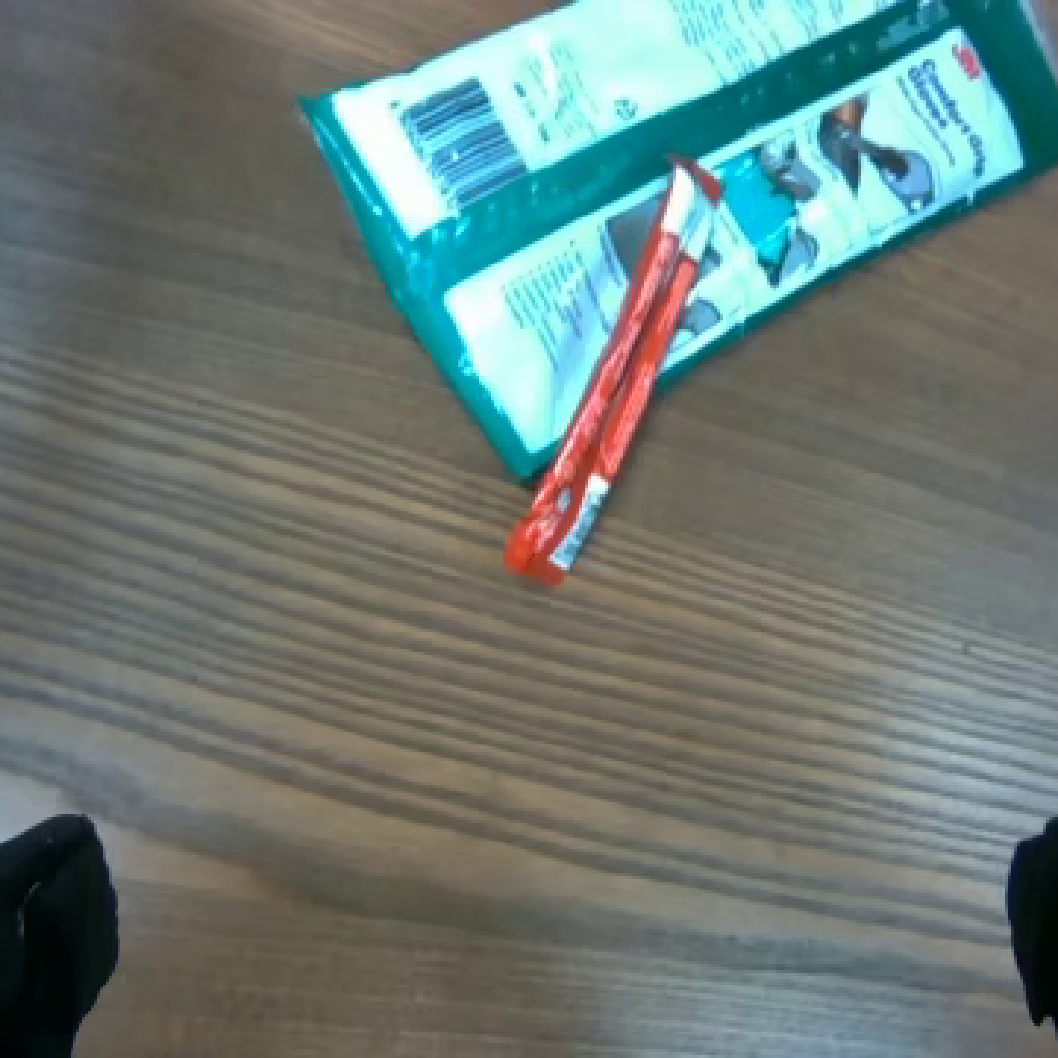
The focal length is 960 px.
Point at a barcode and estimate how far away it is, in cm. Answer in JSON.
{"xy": [451, 121], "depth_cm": 31.1}
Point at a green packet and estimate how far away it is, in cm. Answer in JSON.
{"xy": [871, 113], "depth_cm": 35.8}
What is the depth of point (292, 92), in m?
0.31
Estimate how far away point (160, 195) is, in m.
0.30
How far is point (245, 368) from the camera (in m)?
0.30
